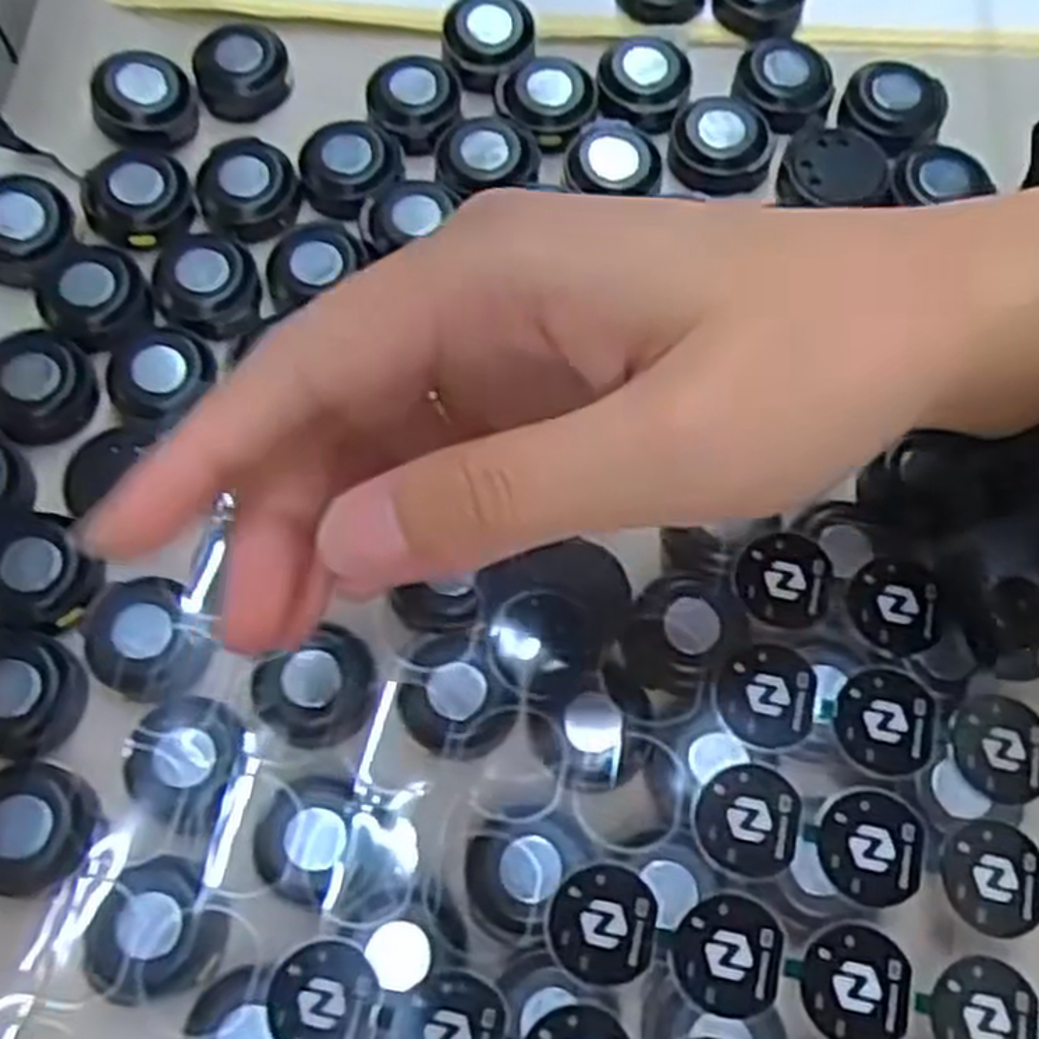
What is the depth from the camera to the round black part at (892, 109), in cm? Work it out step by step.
Edge pixels: (850, 78), (938, 132)
True size parallel to the image plane: about 3.1 cm
Apparent size = sqrt((938 - 850)^2 + (132 - 78)^2) = 103 px
Focal length: about 1060 px
Distance from the camera = focal length * true size / apparent size = 1060 * 3.1 / 103 = 31.9 cm
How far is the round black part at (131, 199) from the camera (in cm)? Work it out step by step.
Edge pixels: (81, 199), (193, 199)
True size parallel to the image plane: about 3.2 cm
Apparent size = 193 - 81 = 112 px
Distance from the camera = focal length * true size / apparent size = 1060 * 3.2 / 112 = 30.3 cm
